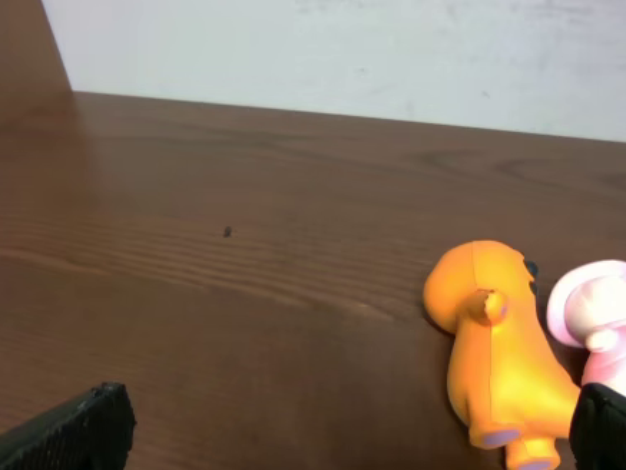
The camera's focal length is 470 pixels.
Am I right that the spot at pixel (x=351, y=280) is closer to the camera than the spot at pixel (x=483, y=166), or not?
yes
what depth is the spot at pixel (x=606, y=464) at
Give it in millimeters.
75 mm
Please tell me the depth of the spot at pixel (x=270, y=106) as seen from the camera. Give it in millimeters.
642 mm
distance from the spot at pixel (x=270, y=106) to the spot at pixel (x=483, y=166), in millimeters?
300 mm
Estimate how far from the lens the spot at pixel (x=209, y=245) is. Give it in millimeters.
398 mm
